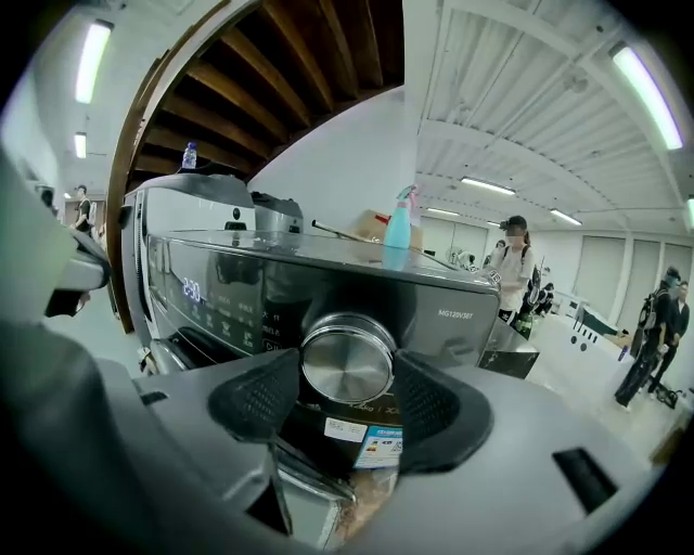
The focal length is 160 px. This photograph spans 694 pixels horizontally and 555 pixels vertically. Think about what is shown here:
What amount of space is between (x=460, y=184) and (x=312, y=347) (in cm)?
468.9

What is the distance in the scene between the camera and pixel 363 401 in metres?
0.110

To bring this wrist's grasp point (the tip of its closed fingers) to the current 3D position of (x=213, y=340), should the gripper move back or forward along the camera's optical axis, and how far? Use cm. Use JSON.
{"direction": "forward", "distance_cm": 3.0}

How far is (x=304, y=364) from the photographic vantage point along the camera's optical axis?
0.366 ft

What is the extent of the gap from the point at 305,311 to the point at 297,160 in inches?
73.05

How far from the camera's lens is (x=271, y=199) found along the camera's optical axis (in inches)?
43.07

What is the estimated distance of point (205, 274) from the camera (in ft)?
0.420

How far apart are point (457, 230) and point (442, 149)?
164.92 inches

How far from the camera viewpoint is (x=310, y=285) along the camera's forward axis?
109 millimetres

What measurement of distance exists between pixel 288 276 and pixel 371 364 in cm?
8.0

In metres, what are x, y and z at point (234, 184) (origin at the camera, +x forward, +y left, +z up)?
(0.592, 0.503, 0.387)

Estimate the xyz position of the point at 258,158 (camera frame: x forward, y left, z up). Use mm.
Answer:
(1439, 970, 1227)

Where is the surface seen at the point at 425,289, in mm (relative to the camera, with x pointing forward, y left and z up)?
(98, -49, -11)

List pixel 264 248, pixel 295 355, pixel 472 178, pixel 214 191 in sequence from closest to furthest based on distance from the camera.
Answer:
1. pixel 295 355
2. pixel 264 248
3. pixel 214 191
4. pixel 472 178

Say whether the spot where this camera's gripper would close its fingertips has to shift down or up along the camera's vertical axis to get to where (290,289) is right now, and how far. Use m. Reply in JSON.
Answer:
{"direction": "up", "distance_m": 0.040}

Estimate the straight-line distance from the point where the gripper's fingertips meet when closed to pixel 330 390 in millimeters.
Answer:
38

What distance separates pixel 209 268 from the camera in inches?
4.95

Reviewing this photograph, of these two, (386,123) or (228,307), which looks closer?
(228,307)

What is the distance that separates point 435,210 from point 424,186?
5.094 ft

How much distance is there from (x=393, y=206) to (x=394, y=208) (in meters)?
0.024

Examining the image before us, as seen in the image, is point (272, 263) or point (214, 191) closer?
point (272, 263)

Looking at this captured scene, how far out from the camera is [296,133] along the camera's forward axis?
1.353 meters

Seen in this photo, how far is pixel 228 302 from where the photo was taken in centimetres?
12.5

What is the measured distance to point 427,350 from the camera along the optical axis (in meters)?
0.102

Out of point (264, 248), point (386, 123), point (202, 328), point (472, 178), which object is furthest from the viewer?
point (472, 178)

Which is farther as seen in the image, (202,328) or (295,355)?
(202,328)

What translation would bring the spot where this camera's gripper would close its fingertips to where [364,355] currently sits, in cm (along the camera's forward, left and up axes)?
(-1.5, -1.7, 0.3)
